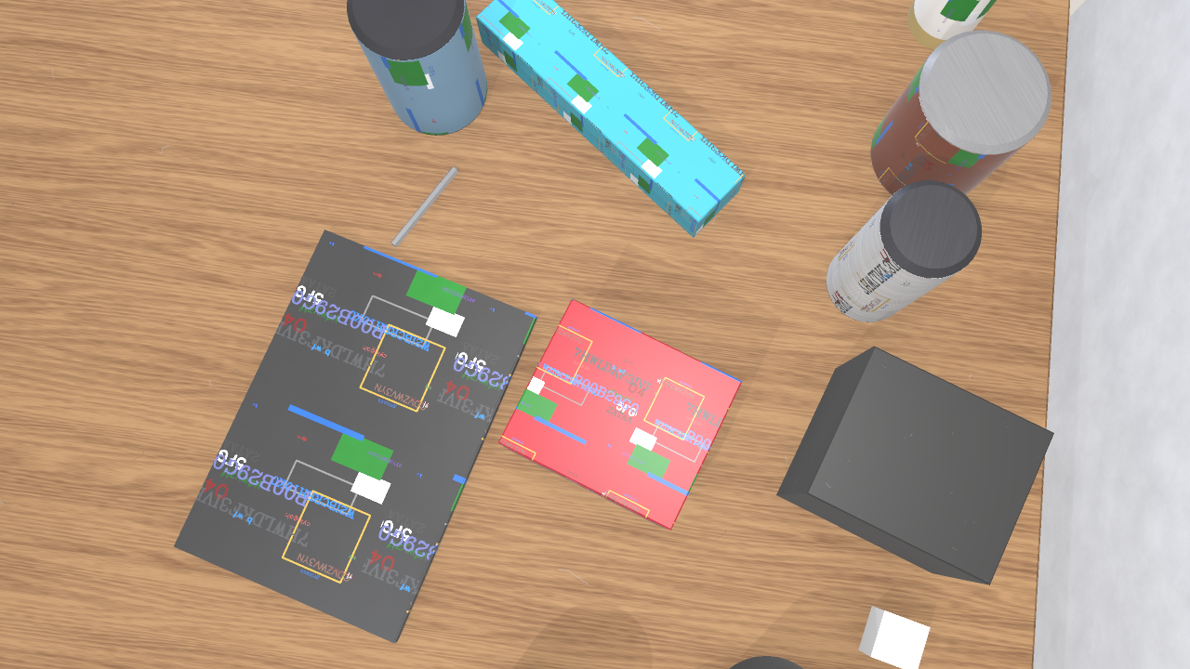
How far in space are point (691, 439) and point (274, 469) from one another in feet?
0.876

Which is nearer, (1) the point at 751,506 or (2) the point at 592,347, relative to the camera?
(2) the point at 592,347

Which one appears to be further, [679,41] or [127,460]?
[679,41]

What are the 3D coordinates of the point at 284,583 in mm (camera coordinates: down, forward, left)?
(152, 605, 190)

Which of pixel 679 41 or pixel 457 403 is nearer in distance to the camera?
pixel 457 403

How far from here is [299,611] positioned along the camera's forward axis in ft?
2.007

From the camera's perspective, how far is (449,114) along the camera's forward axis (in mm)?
631

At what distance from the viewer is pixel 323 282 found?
0.637 m

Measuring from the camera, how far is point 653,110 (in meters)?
0.627

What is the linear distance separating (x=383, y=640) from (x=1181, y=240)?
3.221 ft

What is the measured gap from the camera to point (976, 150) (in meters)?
0.548

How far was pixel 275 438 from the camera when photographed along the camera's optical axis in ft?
2.035

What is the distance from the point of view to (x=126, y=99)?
670 millimetres

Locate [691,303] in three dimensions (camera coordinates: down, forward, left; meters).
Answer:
(-0.020, 0.644, -0.063)

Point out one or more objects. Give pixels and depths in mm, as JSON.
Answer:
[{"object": "can", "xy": [905, 251], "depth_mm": 511}]

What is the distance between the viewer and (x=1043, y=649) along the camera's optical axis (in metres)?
1.316

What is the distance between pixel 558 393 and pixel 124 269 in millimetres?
320

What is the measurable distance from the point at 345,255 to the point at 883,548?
388 millimetres
